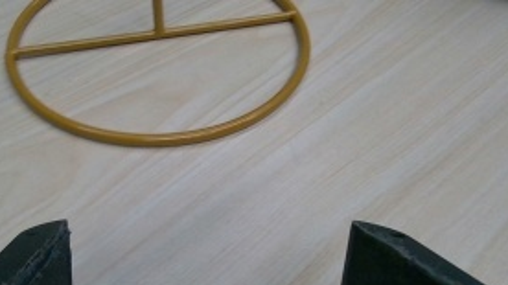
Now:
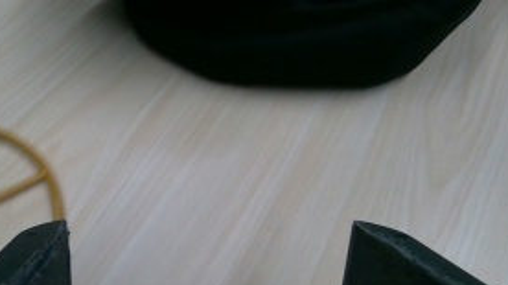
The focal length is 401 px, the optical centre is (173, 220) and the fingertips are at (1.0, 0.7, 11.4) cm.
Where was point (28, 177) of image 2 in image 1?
[277, 13]
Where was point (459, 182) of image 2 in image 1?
out of view
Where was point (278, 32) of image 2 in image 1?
out of view
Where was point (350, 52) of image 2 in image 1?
out of view
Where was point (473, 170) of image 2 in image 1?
out of view
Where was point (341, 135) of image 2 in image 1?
out of view
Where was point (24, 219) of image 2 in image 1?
[268, 46]
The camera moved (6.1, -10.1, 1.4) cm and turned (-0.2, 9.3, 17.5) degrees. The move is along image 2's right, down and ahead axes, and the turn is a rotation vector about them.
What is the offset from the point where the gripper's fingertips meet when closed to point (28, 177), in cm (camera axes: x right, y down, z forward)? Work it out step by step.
Same point in image 1: (277, 13)
Lens distortion: small
Without the rotation = (277, 13) rotated by (0.2, -9.3, -17.5) degrees = (145, 3)
Parallax in y = 3 - 177 = -174 px
Pixels from centre = 3 - 220 = -217 px
Depth = (focal length * move down - pixels from centre * move ahead) / parallax = (401 * (-10.1) - (-217) * 1.4) / (-174) = (-4050.1 - (-303.8)) / (-174) = -3746.3 / (-174) = 21.5 cm
Right of the camera = (x - centre x) * depth / focal length = (28 - 173) * 21.5 / 401 = -7.8 cm
Down from the camera = (y - centre y) * depth / focal length = (177 - 220) * 21.5 / 401 = -2.3 cm
From the fingertips = (right, down, depth) - fingertips = (-7.8, -2.3, 21.5) - (1.0, 0.7, 11.4) = (-8.8, -3.0, 10.1) cm
Between the fingers? no
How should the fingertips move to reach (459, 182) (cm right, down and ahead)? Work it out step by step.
Same point in image 1: out of view, so can't triangulate
Depth by eye ≈ 20.2 cm
Right of the camera ≈ 14.6 cm
Down from the camera ≈ -1.9 cm
From the fingertips = (right, down, depth) - fingertips = (14.6, -1.9, 20.2) - (1.0, 0.7, 11.4) = (13.6, -2.6, 8.8) cm
Between the fingers? no
